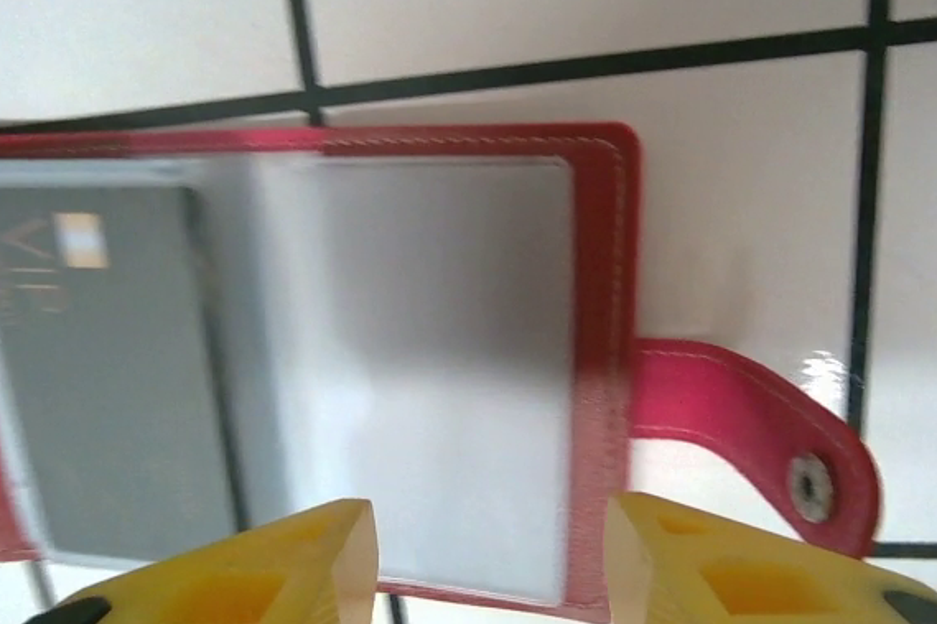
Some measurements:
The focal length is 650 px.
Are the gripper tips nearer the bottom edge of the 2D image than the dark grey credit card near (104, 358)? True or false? True.
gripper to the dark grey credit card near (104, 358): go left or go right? Left, judging by the image.
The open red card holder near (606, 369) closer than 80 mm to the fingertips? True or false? True
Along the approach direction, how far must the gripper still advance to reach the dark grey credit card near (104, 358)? Around 1.9 in to go.
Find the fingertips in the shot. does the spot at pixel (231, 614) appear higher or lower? In the shot, the spot at pixel (231, 614) appears lower than the fingertips.
